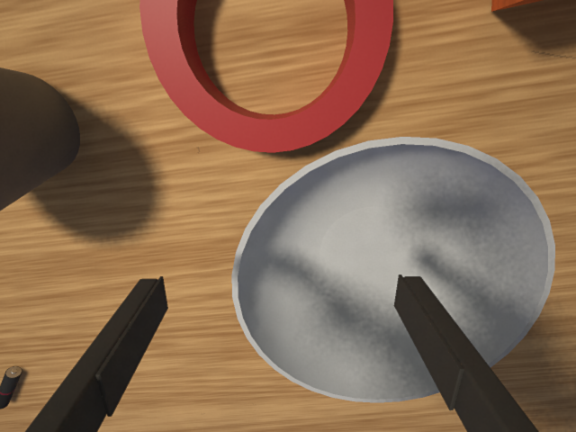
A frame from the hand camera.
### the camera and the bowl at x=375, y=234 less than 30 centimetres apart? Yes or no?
Yes.

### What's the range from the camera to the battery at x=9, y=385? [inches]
Somewhere near 9.8 inches.

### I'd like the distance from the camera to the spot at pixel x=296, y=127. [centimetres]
Close to 15.1 centimetres.

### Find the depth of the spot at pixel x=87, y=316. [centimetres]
Around 23.2 centimetres.

